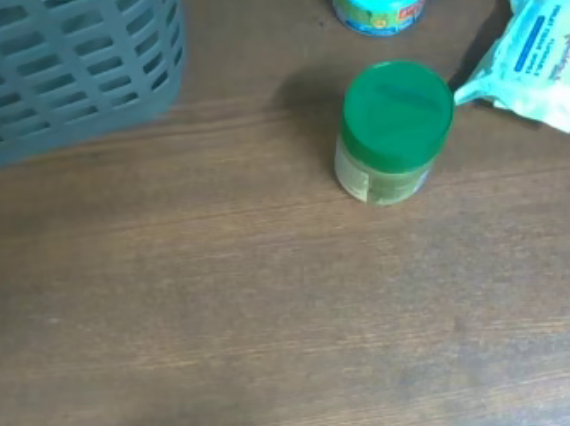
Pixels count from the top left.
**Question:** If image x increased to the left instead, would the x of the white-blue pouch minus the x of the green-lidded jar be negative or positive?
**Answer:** negative

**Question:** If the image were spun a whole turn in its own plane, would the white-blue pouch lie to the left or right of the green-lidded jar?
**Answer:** right

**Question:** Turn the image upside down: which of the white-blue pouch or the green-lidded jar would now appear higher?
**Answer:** the green-lidded jar

